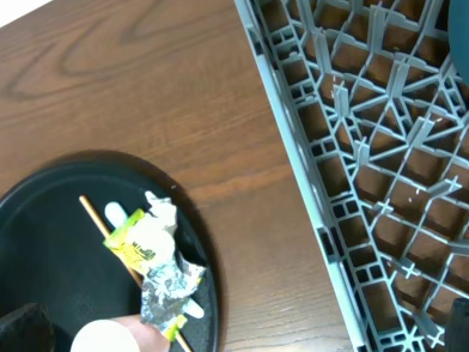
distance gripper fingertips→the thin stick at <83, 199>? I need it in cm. 43.7
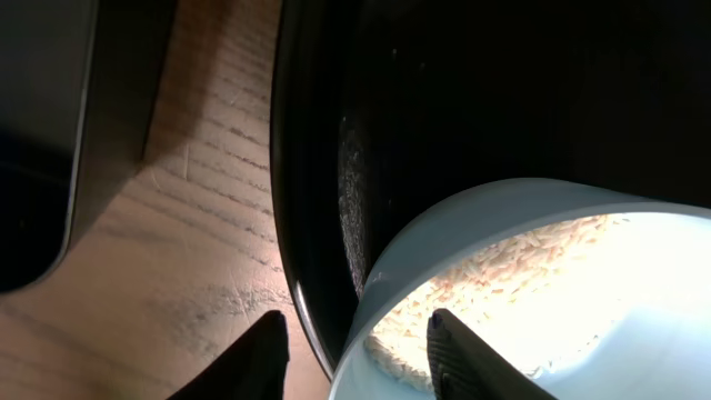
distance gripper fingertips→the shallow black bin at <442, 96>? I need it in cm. 6.8
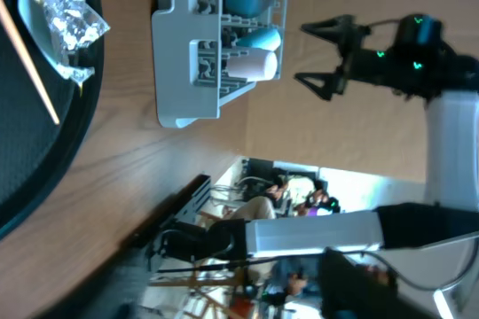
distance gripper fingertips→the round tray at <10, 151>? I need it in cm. 24.2
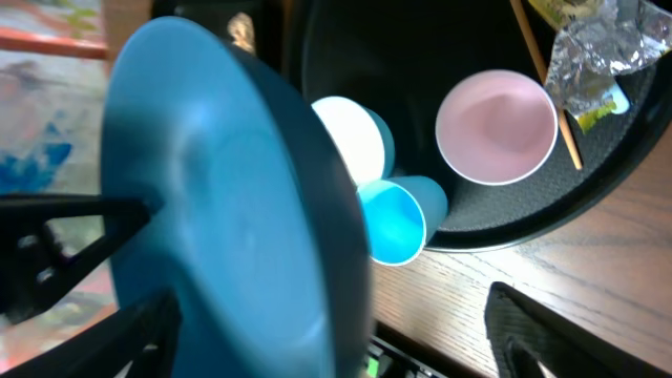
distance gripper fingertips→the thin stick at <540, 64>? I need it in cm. 27.5
